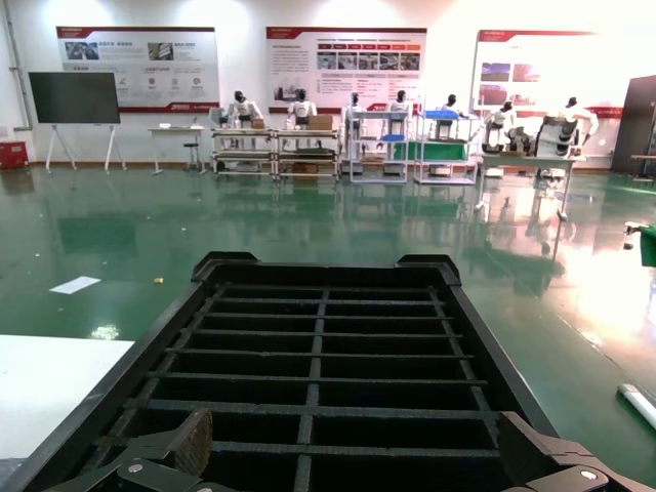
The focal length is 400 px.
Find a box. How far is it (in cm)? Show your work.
Position in the image: (12, 151)
Endpoints: (14, 141), (14, 168)
Span in the image = 168 - 141 = 27 px
Physical span ≈ 41.7 cm
Distance = focal length × physical span / span in the image = 400 × 41.7 / 27 = 617.8 cm
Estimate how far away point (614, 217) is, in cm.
458.6
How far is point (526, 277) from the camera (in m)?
2.943
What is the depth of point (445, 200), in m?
5.143
